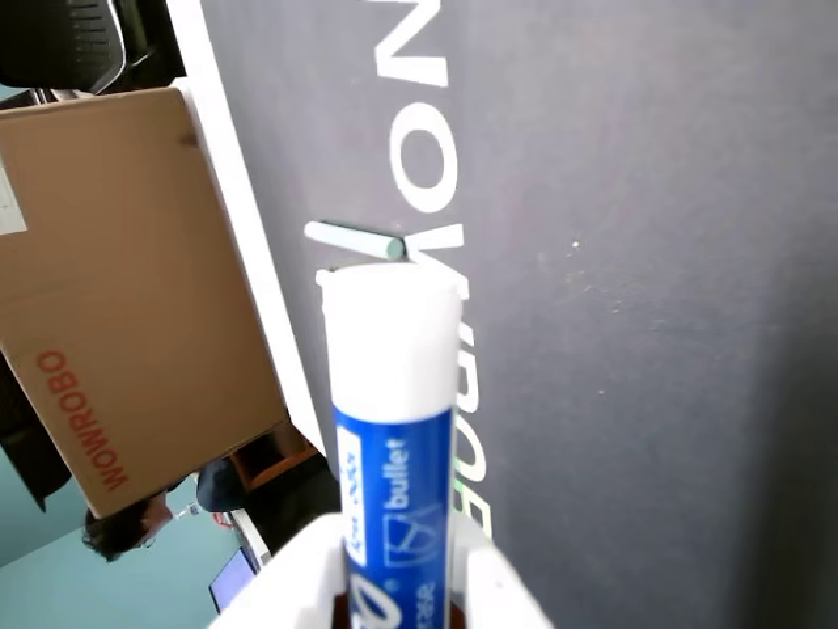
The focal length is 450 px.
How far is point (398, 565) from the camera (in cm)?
8.6
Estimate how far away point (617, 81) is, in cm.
10.7
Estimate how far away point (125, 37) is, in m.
1.296
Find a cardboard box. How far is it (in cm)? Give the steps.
Pixel: (118, 287)
Endpoints: (54, 102), (177, 480)
Apparent size = sqrt((177 - 54)^2 + (480 - 102)^2) = 398 px
True size ≈ 39.6 cm
Depth = focal length * true size / apparent size = 450 * 39.6 / 398 = 44.8 cm
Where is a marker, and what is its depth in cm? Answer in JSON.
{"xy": [389, 431], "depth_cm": 7.8}
